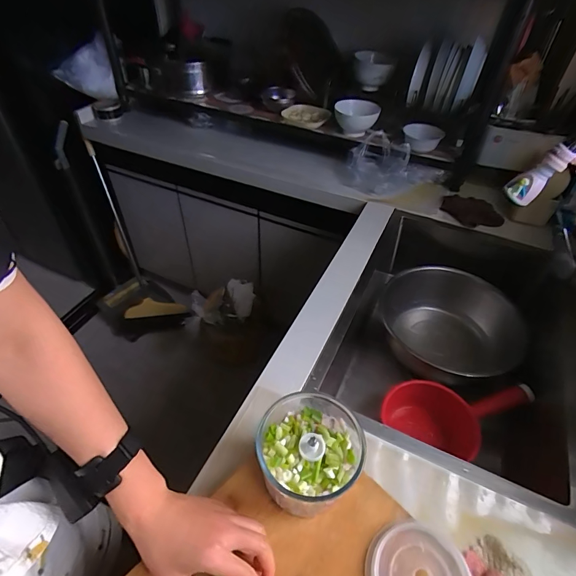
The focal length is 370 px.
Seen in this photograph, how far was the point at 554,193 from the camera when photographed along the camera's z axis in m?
0.877

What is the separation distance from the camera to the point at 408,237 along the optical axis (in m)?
1.008

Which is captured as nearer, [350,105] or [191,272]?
[350,105]

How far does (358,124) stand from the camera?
3.384 ft

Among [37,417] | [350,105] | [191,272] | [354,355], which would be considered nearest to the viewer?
[37,417]

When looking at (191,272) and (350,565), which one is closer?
(350,565)

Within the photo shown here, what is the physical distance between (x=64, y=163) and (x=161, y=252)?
52.0 centimetres

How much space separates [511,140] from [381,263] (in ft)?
1.513

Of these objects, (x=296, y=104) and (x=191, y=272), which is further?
(x=191, y=272)

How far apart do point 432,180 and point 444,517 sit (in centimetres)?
86.6

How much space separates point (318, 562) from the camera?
414mm

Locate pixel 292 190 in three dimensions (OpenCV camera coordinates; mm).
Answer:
(13, -284, 1081)

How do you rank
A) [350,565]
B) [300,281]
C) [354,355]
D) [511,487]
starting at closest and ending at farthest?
[350,565] → [511,487] → [354,355] → [300,281]

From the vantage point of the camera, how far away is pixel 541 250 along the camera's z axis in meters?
0.865

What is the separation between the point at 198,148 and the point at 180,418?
107.6 cm

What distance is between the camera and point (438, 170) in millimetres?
1034

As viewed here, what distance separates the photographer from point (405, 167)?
3.349ft

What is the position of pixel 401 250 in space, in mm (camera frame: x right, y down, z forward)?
(316, -104, 1039)

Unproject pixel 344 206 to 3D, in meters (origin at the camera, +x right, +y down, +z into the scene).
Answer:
(0.158, -0.229, 1.038)

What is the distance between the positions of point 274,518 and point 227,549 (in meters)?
0.098

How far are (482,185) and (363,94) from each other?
0.469 metres

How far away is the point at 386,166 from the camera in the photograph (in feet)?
3.493

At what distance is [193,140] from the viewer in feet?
4.182
